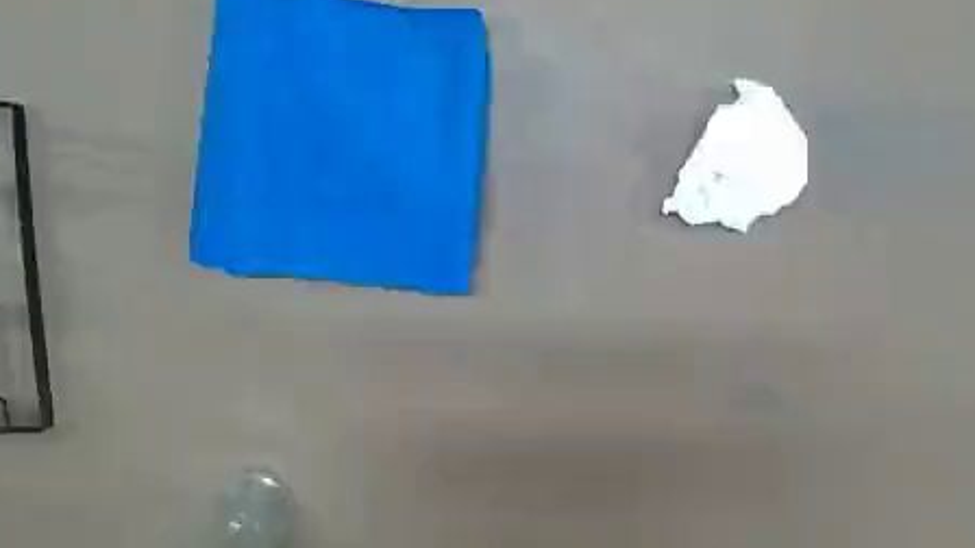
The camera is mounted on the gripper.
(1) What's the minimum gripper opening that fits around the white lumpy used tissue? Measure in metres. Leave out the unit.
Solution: 0.074
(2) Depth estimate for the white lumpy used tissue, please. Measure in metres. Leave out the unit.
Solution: 0.545
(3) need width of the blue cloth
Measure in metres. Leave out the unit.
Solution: 0.180
